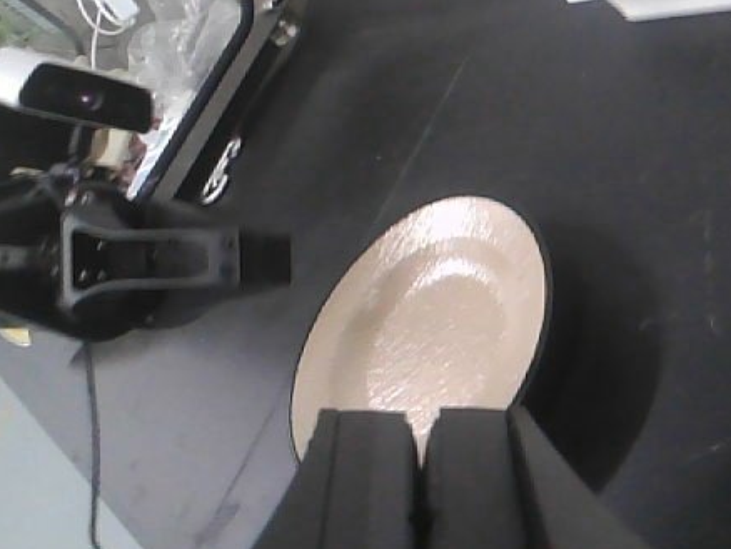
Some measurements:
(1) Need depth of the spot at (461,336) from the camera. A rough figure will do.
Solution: Looks like 53 cm.
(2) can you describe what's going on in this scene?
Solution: a shiny pinkish-beige dish is sitting on a dark tabletop, with black gripper fingers in front of it at the bottom. another black robot gripper with a white and black camera comes in from the left. behind that there's some clear plastic and clutter near a dark-edged case or bin.
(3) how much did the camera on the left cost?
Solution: can't tell that from a photo
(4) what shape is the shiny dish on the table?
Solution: oval, with a raised rim
